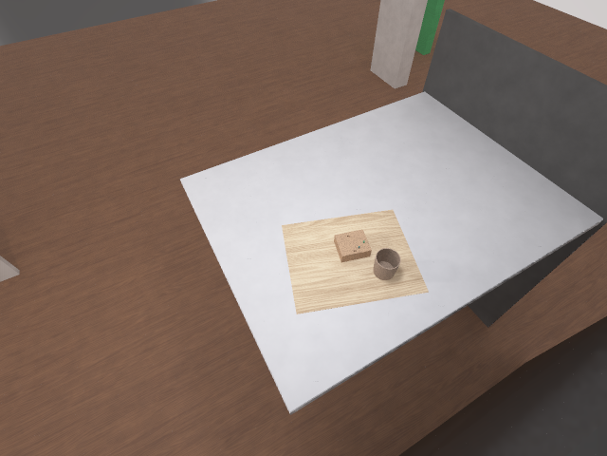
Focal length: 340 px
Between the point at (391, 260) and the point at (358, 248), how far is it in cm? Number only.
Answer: 9
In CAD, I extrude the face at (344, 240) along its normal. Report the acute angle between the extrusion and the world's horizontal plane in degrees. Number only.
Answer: 89
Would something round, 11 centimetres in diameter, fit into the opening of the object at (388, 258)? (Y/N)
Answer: N
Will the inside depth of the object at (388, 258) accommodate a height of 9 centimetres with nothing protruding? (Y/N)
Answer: N
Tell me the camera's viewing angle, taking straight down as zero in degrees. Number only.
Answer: 37
